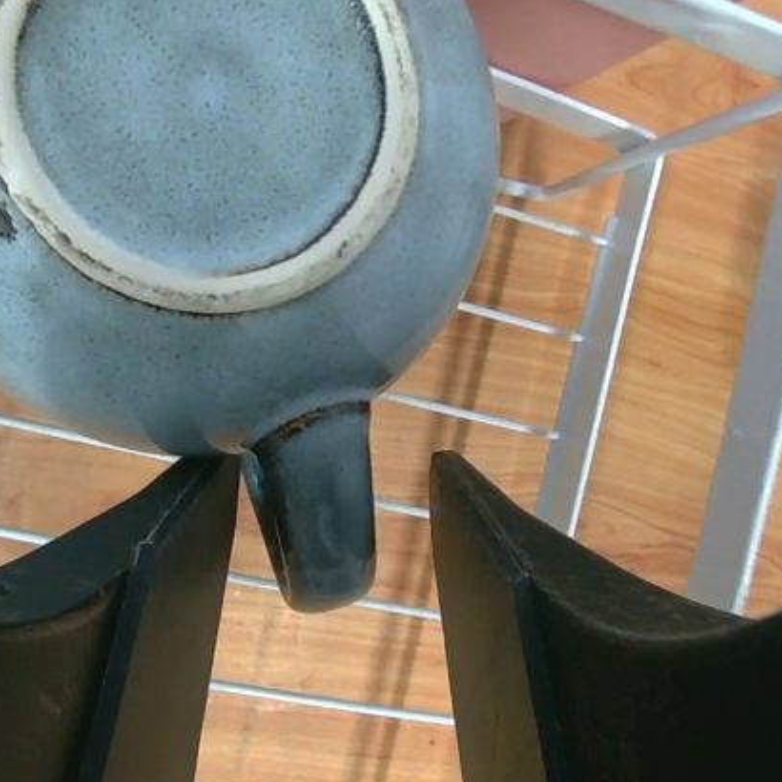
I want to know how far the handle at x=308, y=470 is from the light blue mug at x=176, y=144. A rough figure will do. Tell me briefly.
It comes to 2 inches.
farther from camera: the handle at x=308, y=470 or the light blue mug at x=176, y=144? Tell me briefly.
The handle, I'd say.
